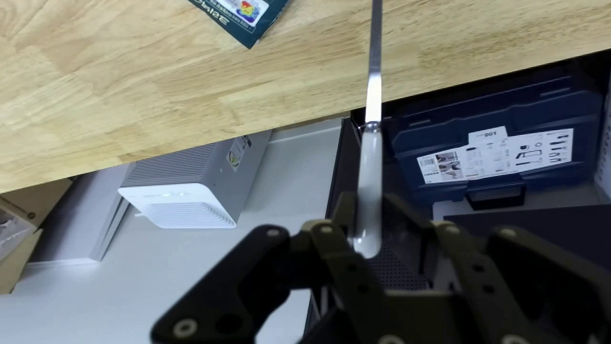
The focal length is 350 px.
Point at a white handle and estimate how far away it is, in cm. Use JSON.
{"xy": [372, 228], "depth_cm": 15.9}
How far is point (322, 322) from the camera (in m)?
0.088
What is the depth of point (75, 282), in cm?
148.2
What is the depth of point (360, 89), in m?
0.423
